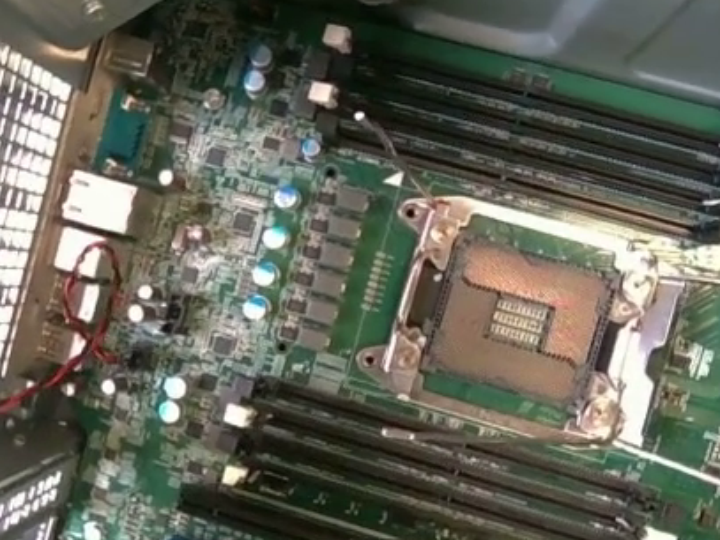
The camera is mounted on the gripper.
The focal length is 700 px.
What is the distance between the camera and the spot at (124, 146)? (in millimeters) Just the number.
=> 254
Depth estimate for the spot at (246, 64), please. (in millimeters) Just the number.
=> 261
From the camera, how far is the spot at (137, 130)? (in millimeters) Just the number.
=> 257
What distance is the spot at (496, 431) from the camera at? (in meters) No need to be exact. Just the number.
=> 0.25
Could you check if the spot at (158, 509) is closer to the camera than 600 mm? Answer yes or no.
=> Yes
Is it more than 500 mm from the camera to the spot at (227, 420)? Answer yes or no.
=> No
